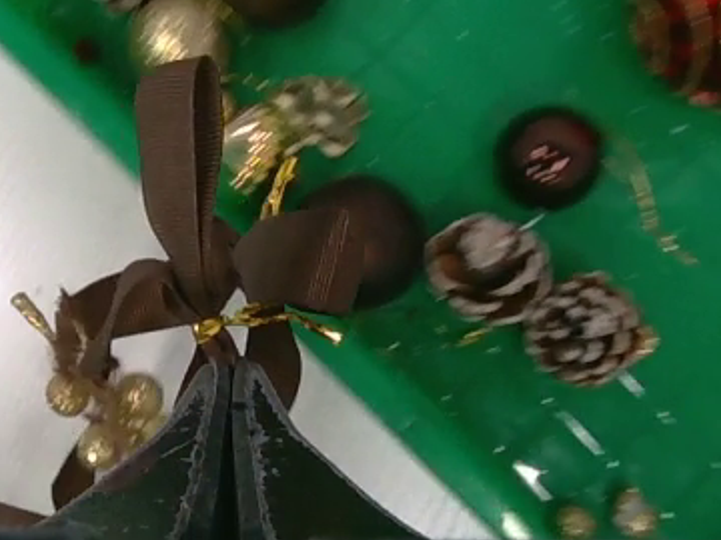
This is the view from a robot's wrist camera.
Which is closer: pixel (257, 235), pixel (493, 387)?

pixel (257, 235)

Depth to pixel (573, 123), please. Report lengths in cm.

27.4

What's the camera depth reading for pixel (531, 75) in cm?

30.7

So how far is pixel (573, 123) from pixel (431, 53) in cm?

6.4

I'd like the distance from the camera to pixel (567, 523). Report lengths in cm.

28.5

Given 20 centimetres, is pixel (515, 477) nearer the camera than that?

Nope.

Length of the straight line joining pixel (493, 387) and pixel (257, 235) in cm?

17.2

